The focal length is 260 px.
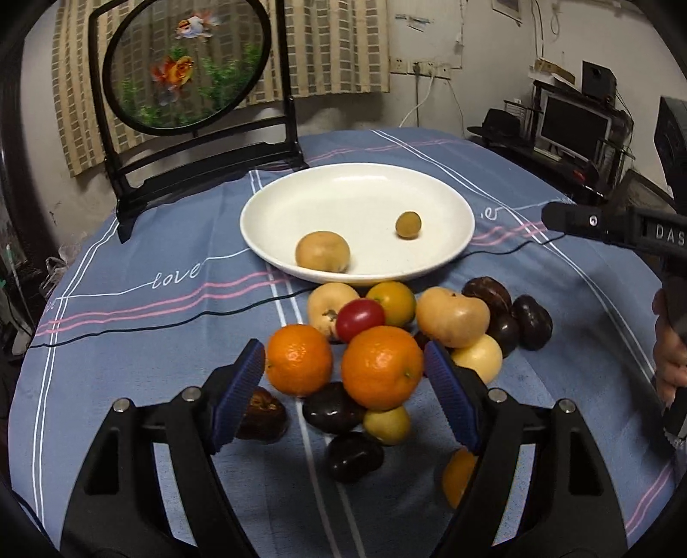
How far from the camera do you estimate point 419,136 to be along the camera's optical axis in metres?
0.548

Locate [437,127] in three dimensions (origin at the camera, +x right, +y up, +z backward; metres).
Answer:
(0.473, 0.725, -1.122)

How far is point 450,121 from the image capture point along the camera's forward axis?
1.115m

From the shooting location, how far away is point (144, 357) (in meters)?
0.163

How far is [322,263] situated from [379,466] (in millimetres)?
151

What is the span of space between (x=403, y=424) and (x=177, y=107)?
506mm

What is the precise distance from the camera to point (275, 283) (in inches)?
8.97

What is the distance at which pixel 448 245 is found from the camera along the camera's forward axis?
24.8 cm

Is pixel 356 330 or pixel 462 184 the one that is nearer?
pixel 356 330

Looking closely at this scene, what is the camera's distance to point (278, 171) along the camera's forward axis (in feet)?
1.459

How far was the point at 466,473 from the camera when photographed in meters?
0.087

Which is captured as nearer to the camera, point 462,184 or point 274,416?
point 274,416

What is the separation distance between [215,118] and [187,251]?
24.9 centimetres

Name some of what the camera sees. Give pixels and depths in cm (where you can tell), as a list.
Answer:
- small olive-brown fruit (407, 224): 25.3 cm
- white plate (455, 214): 28.0 cm
- red tomato (360, 318): 15.1 cm
- tan round fruit (323, 251): 21.0 cm
- black-framed round goldfish screen (183, 65)

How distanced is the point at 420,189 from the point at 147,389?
1.224ft

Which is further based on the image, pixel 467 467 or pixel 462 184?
pixel 462 184

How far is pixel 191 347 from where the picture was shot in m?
0.175

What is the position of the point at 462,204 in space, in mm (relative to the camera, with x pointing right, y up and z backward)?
(139, 78, -278)
